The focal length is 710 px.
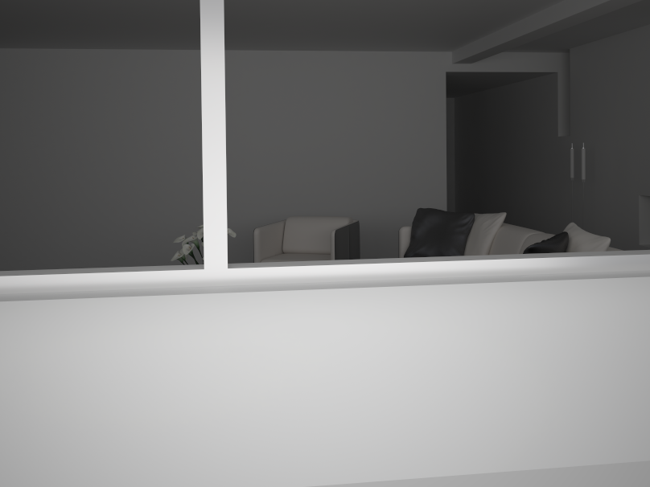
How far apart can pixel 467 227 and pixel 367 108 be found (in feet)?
8.72

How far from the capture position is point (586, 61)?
772 centimetres

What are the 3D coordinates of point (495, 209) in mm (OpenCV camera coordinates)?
(2564, -517, 10676)

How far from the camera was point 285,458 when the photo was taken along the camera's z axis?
114 inches

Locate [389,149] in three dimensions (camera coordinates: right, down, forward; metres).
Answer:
(0.76, -1.11, 8.24)

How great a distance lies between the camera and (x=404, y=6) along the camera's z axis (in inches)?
219

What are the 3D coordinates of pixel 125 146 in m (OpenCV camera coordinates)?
(-2.22, -1.08, 7.84)

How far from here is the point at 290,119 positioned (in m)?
8.05

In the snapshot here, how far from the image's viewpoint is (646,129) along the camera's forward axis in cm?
669

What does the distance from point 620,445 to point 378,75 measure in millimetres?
5780

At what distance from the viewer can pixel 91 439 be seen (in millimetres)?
2791

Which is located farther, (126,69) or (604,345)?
(126,69)

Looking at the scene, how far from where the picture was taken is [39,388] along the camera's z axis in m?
2.74

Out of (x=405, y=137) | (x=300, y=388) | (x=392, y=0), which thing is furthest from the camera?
(x=405, y=137)

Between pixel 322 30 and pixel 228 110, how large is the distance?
68.8 inches

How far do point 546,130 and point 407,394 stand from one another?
6665 millimetres

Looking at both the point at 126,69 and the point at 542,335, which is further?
the point at 126,69

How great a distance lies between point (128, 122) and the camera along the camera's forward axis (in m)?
7.81

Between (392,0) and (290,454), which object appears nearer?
(290,454)

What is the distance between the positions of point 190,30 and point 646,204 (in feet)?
15.5

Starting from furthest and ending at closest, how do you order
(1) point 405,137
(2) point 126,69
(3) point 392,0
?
(1) point 405,137 → (2) point 126,69 → (3) point 392,0

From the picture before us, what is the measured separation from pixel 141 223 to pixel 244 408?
5473mm

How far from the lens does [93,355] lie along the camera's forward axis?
2.75m
